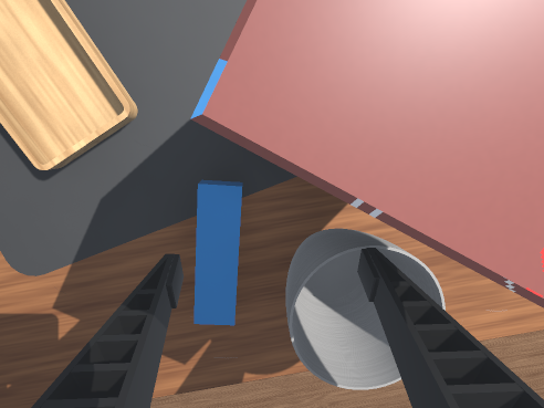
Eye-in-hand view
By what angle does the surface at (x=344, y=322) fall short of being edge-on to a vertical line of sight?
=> roughly 13 degrees
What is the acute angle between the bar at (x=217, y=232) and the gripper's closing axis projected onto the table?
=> roughly 85 degrees
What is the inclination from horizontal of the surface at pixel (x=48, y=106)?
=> roughly 0 degrees
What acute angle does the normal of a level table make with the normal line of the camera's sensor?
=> roughly 11 degrees
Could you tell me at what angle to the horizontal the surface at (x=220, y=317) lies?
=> roughly 0 degrees
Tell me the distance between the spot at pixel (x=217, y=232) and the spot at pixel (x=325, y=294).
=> roughly 0.086 meters
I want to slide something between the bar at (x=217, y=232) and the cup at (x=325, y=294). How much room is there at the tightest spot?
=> roughly 0.031 meters
